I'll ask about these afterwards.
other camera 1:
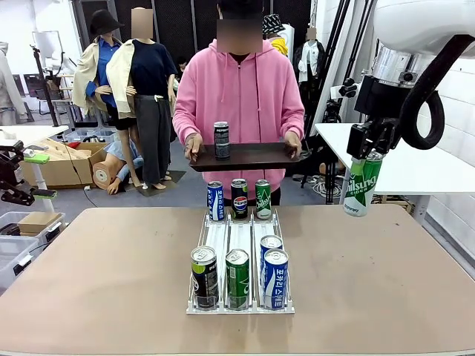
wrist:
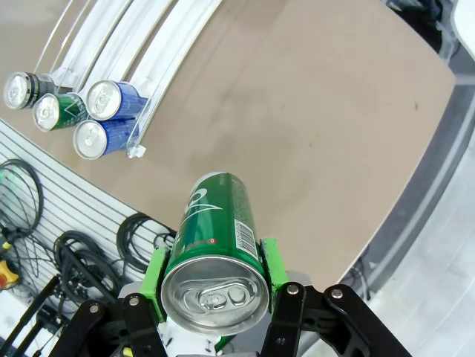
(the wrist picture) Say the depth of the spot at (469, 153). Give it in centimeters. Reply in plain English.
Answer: Approximately 130.7 centimeters.
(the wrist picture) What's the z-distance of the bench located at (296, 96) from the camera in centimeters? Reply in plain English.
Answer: Close to 43.8 centimeters.
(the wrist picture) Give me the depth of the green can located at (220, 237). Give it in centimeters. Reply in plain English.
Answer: The green can located at (220, 237) sits about 11.9 centimeters away.
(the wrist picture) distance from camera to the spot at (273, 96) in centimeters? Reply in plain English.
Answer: Estimated at 43.6 centimeters.
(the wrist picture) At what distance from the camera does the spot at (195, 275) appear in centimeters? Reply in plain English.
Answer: 11.1 centimeters.
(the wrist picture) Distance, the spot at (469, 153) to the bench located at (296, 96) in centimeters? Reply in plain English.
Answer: Approximately 167.3 centimeters.
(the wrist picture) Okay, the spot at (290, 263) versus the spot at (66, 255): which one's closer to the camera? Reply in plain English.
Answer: Looks like the spot at (290, 263).
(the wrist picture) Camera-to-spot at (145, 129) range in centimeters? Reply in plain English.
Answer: Estimated at 43.8 centimeters.
